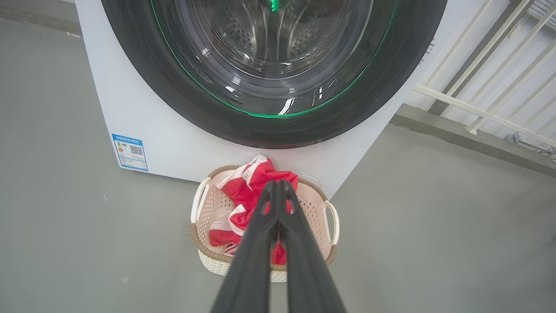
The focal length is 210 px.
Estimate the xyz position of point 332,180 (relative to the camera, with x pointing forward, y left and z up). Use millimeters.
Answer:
(575, -149, -80)

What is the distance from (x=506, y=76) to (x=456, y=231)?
1110 millimetres

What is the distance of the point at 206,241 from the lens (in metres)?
0.455

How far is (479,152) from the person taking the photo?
4.201ft

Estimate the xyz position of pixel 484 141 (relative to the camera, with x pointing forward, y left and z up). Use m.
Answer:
(1.268, -1.293, 0.063)

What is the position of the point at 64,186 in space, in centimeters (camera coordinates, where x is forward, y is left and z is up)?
(49.9, 52.1, -8.7)

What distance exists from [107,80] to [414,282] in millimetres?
866

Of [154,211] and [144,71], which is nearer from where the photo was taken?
[144,71]

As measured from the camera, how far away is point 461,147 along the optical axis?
4.229 ft

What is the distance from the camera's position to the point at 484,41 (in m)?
1.142

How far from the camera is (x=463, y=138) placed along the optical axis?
127.8cm

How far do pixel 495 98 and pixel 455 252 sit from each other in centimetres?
118.3

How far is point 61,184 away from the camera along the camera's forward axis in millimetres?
502

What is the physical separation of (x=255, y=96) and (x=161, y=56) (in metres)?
0.169

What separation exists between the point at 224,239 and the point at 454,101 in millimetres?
1588

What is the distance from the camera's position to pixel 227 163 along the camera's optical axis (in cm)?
53.6

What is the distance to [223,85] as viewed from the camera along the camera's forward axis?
39.5cm

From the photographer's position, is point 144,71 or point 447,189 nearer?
point 144,71

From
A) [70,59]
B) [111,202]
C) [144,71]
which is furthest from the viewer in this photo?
[70,59]

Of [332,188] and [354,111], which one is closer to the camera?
[354,111]

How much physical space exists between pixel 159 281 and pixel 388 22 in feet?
2.012

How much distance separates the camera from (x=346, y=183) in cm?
78.6

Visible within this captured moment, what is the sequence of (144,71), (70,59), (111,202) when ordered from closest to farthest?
1. (144,71)
2. (111,202)
3. (70,59)
